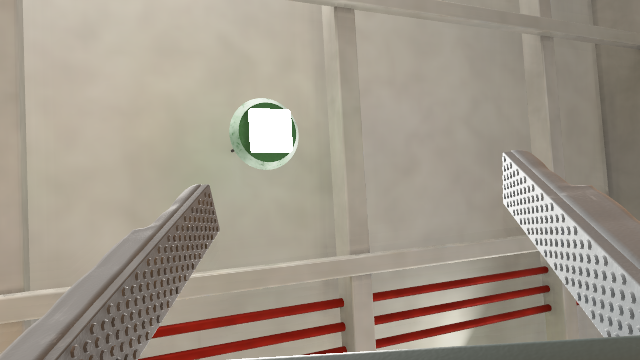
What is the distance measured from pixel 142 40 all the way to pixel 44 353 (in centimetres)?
363.1

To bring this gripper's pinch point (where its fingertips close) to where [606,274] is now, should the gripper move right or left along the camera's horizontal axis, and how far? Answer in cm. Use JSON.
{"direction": "right", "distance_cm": 5.6}

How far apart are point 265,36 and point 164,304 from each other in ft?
12.536

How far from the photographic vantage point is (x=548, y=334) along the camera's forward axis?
442.9cm

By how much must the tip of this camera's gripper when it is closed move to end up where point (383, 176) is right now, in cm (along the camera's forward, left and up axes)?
(392.8, -55.3, 3.7)

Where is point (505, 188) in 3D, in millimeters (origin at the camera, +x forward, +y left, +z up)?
(196, -79, -4)

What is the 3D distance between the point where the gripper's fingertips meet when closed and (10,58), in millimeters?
3019

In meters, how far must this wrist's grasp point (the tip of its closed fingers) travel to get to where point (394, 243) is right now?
4.019

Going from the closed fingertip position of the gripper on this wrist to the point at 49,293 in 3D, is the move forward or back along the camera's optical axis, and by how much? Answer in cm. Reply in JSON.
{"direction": "forward", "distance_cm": 229.3}

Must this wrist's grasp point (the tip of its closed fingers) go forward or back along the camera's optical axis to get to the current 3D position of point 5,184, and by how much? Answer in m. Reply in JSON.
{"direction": "forward", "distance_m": 2.319}

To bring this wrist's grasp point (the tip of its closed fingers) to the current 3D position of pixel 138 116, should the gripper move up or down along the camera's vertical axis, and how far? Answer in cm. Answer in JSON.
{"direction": "up", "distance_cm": 46.0}

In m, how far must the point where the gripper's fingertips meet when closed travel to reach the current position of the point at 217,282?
2.819

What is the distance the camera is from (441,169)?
173.77 inches

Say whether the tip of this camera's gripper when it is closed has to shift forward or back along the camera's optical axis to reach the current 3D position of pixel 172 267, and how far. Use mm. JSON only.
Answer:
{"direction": "back", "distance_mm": 43}

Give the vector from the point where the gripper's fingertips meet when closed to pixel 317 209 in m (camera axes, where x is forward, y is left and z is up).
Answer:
(3.635, 0.036, -0.239)

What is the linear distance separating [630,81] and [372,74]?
3150 mm

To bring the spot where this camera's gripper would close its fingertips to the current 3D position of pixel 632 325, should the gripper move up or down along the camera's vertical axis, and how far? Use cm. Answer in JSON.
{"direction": "down", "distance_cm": 2.7}

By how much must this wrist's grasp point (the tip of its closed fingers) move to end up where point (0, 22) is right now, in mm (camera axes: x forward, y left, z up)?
(2363, 1791, 881)

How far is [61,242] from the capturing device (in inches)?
120.20

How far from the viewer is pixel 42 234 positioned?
301.1 centimetres
